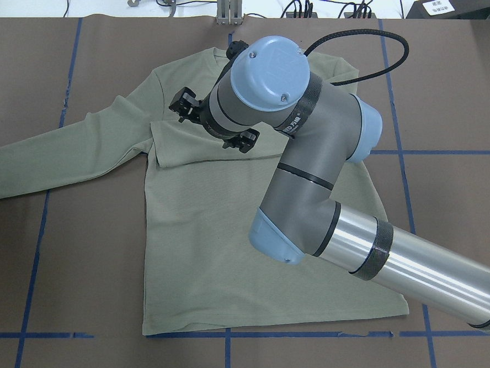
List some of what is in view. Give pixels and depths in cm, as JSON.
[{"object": "aluminium frame post", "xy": [228, 12], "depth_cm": 99.1}]
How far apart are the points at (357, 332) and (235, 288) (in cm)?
25.5
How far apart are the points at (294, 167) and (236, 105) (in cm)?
10.1
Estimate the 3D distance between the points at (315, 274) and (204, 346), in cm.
26.3
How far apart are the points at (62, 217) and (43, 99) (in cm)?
31.8
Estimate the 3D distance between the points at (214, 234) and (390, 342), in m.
0.412
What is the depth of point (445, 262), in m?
0.456
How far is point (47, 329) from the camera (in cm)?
75.9
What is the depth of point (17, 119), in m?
0.928
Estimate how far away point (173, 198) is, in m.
0.856
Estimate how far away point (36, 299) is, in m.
0.777
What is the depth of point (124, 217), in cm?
84.1
